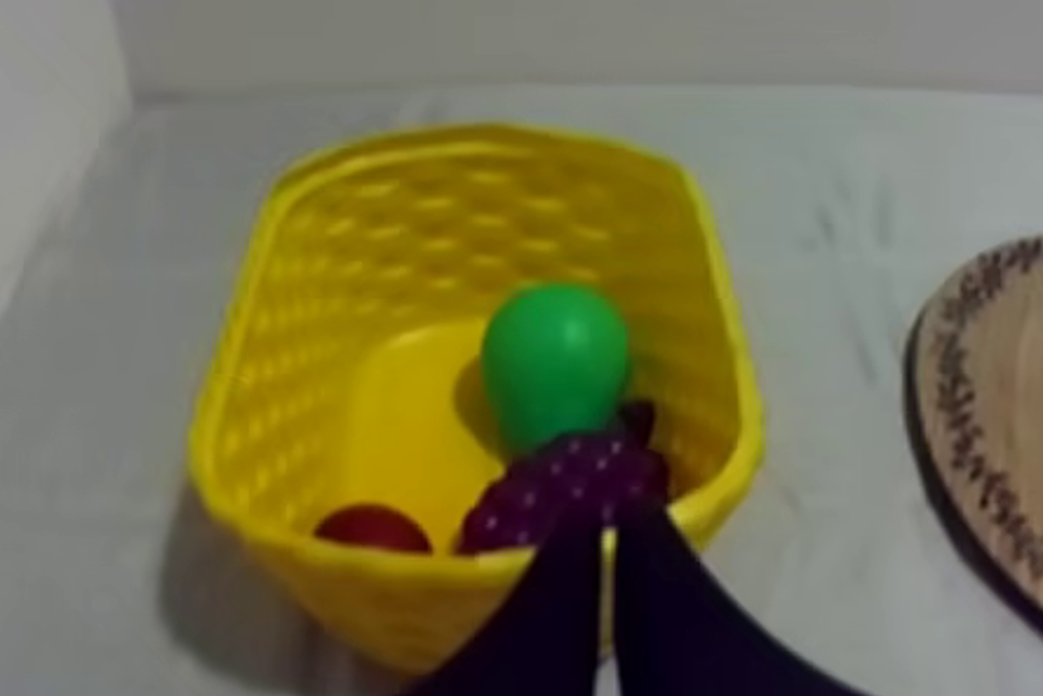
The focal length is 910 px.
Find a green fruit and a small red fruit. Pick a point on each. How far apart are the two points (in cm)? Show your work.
Green fruit: pixel (557, 342), depth ≈ 37.9 cm
Small red fruit: pixel (365, 523), depth ≈ 32.9 cm
Difference in the image plane ≈ 9.7 cm
Depth difference = 37.9 − 32.9 = 5.0 cm
Straight-line distance = √(difference in the image plane² + depth difference²) = √(9.7² + 5.0²) = 10.9 cm
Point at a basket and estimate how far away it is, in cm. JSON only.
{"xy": [419, 219], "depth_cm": 43.4}
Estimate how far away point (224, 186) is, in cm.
60.1
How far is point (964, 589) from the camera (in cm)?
35.9
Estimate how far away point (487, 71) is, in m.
0.709
